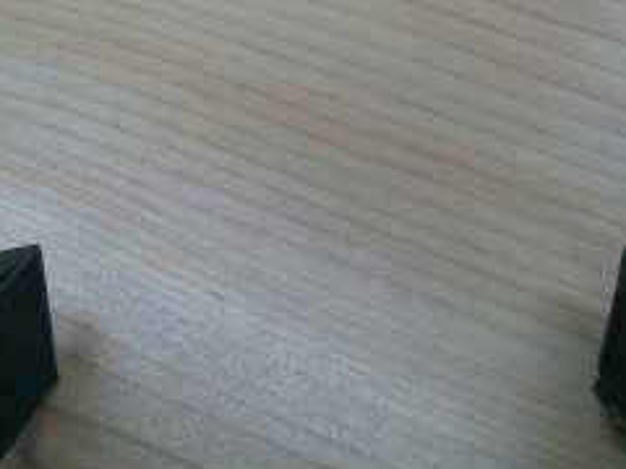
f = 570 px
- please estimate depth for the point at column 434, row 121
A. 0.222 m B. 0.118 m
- B
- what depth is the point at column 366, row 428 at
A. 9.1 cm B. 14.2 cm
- A
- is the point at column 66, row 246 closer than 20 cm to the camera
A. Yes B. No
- A
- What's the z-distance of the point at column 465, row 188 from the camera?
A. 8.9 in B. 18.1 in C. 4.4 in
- C
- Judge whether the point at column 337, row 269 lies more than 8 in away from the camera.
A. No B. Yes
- A
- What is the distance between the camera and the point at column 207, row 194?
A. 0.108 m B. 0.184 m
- A
